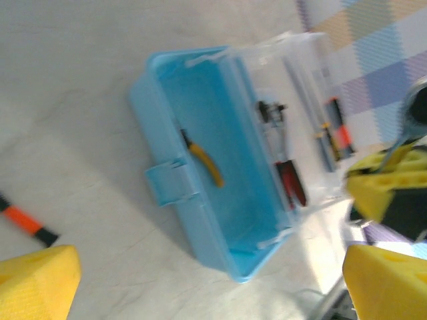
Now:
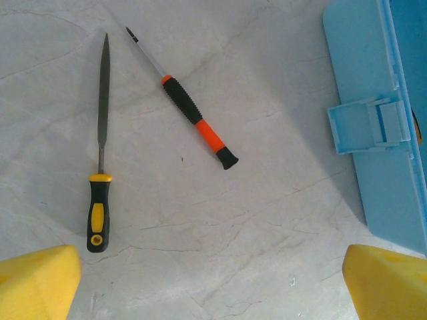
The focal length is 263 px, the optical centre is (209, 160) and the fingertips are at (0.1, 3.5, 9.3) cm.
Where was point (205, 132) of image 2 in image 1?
[18, 217]
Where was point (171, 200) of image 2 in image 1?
out of view
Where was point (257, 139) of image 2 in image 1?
[80, 210]
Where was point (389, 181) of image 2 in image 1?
[197, 223]
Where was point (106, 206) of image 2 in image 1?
out of view
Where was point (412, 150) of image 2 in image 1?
[202, 199]
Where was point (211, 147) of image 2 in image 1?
[28, 230]
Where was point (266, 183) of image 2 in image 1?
[96, 249]
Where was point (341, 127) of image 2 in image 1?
[157, 184]
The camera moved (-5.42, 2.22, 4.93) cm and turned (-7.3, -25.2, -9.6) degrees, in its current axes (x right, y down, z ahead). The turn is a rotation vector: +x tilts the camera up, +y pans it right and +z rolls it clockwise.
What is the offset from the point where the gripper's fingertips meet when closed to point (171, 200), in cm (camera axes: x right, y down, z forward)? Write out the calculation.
In image 1: out of view, so can't triangulate
Depth by eye ≈ 22.8 cm
Right of the camera = (x - centre x) * depth / focal length = (171 - 209) * 22.8 / 263 = -3.3 cm
Down from the camera = (y - centre y) * depth / focal length = (200 - 160) * 22.8 / 263 = 3.5 cm
From the fingertips = (right, down, depth) - fingertips = (-3.3, 3.5, 22.8) - (0.1, 3.5, 9.3) = (-3.4, 0.0, 13.5) cm
Is that point where the fingertips would close? no
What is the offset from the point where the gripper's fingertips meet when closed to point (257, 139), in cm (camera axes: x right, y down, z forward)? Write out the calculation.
In image 1: (80, 210)
Lens distortion: small
Without the rotation = (80, 210) rotated by (7.3, 25.2, 9.6) degrees = (202, 162)
Shift in x = 202 - 257 = -55 px
Pixels from centre = 202 - 209 = -7 px
Depth = (focal length * move right - pixels from centre * move ahead) / shift = (263 * (-5.42) - (-7) * 4.93) / (-55) = (-1425.46 - (-34.51)) / (-55) = -1390.95 / (-55) = 25.3 cm
Right of the camera = (x - centre x) * depth / focal length = (257 - 209) * 25.3 / 263 = 4.6 cm
Down from the camera = (y - centre y) * depth / focal length = (139 - 160) * 25.3 / 263 = -2.0 cm
From the fingertips = (right, down, depth) - fingertips = (4.6, -2.0, 25.3) - (0.1, 3.5, 9.3) = (4.5, -5.5, 16.0) cm
Is that point where the fingertips would close? no
